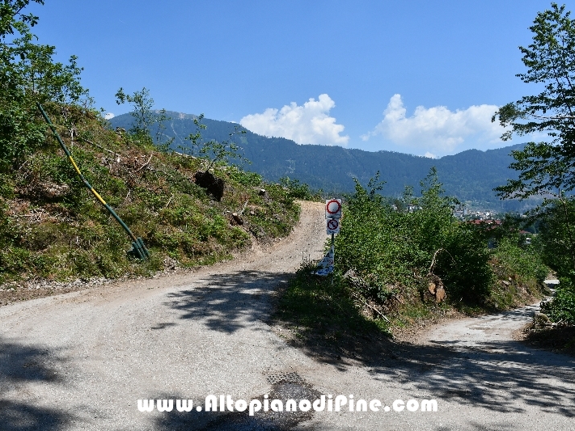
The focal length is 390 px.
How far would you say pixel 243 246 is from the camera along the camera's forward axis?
1678 cm

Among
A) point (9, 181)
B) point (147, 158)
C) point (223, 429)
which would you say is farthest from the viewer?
point (147, 158)

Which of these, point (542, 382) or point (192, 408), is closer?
point (192, 408)

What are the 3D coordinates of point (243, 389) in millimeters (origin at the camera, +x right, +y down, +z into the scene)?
(-617, 2456, 5554)

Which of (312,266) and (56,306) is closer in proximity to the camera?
(56,306)

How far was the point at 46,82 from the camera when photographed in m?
16.2

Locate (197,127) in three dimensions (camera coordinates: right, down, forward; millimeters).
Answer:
(-5424, -5324, 23761)

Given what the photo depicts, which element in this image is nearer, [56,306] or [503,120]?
[56,306]

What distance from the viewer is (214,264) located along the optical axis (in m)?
14.5

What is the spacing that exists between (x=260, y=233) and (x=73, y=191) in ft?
26.9

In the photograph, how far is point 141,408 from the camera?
4713 mm

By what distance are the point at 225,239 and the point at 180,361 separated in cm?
1010

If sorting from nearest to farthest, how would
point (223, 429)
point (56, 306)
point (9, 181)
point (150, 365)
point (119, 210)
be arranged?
point (223, 429) < point (150, 365) < point (56, 306) < point (9, 181) < point (119, 210)

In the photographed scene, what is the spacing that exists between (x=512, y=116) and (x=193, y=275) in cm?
1260

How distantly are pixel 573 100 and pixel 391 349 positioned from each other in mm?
9424

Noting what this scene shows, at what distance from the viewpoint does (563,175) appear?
1299 centimetres

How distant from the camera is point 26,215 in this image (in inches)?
458

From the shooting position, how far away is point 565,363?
335 inches

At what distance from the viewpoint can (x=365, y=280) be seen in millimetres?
12823

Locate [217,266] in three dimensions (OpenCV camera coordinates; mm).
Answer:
(-2548, 1847, 14239)

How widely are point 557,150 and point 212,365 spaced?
986 cm

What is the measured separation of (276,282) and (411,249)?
26.9ft

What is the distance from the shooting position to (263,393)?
5.52m
